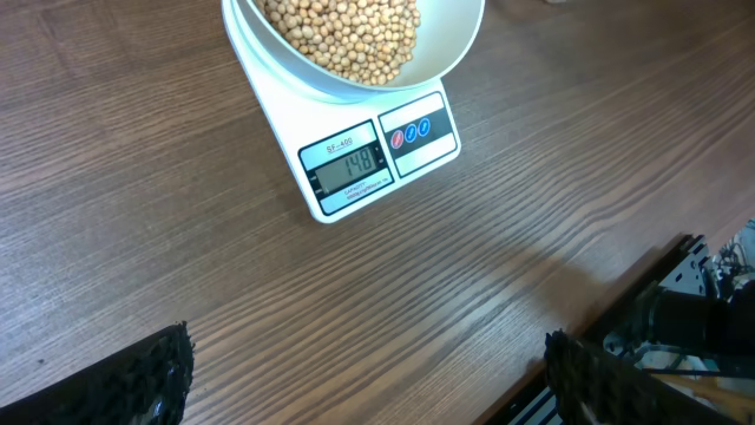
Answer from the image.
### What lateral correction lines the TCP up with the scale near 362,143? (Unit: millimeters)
left: 13 mm

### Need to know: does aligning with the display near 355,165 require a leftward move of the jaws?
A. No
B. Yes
B

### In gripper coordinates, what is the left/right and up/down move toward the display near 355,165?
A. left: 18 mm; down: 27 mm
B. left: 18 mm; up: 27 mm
A

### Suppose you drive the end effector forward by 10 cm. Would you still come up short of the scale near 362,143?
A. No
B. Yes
B

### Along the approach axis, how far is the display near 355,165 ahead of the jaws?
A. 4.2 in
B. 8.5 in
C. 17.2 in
B

